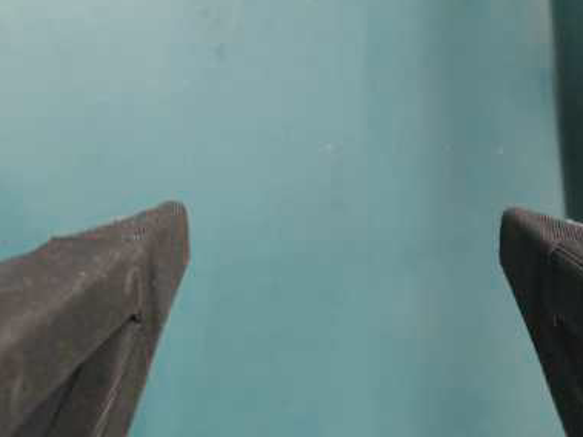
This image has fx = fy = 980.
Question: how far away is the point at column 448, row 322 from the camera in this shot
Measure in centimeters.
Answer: Roughly 25.8 cm from the viewpoint.

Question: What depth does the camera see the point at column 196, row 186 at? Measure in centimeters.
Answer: It's 27.1 cm away.

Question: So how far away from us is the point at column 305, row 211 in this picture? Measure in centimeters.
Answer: Estimated at 26.9 cm.

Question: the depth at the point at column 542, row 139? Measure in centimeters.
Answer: Around 28.1 cm.

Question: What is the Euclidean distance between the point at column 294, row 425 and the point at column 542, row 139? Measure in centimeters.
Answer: Approximately 10.9 cm.

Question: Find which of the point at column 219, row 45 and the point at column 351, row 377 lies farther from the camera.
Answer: The farther one is the point at column 219, row 45.

